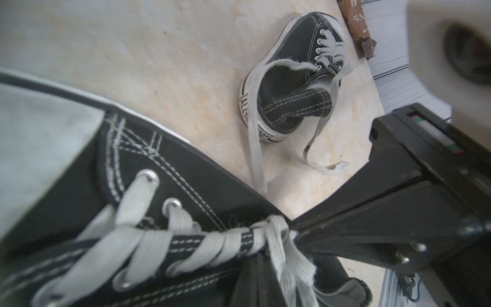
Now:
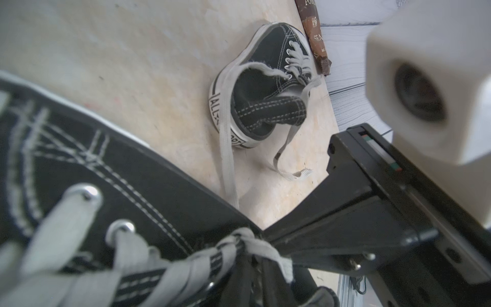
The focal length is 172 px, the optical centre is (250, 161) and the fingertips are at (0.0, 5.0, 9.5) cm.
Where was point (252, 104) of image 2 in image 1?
[276, 100]
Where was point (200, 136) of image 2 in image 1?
[232, 133]
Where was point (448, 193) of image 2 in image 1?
out of view
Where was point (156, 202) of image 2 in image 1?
[196, 186]
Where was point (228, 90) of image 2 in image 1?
[255, 89]
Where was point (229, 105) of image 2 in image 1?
[255, 102]
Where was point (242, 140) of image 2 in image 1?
[269, 134]
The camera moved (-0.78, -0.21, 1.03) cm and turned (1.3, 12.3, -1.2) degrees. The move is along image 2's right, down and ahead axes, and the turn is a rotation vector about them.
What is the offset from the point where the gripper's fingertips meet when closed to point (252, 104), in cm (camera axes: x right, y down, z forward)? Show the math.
Same point in image 1: (276, 100)
Lens distortion: small
Corrected for the turn = (276, 100) rotated by (-1.3, -12.3, 1.2) degrees = (240, 105)
Shift in x = 240 - 252 = -12 px
Pixels from centre = 240 - 250 = -10 px
Depth = (focal length * move right - pixels from centre * move ahead) / shift = (172 * (-0.78) - (-10) * 1.03) / (-12) = (-134.16 - (-10.3)) / (-12) = -123.86 / (-12) = 10.3 cm
Right of the camera ≈ 0.1 cm
Down from the camera ≈ -3.2 cm
Offset = (right, down, depth) - fingertips = (0.1, -3.2, 10.3) - (0.0, 5.0, 9.5) = (0.1, -8.2, 0.8) cm
Between the fingers? no
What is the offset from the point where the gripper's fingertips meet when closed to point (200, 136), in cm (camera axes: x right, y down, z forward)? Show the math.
Same point in image 1: (232, 133)
Lens distortion: small
Corrected for the turn = (232, 133) rotated by (-1.3, -12.3, 1.2) degrees = (194, 135)
Shift in x = 194 - 200 = -6 px, too small to triangulate
Estimated depth ≈ 12.3 cm
Right of the camera = (x - centre x) * depth / focal length = (200 - 250) * 12.3 / 172 = -3.6 cm
Down from the camera = (y - centre y) * depth / focal length = (136 - 161) * 12.3 / 172 = -1.8 cm
Offset = (right, down, depth) - fingertips = (-3.6, -1.8, 12.3) - (0.0, 5.0, 9.5) = (-3.6, -6.8, 2.8) cm
Between the fingers? no
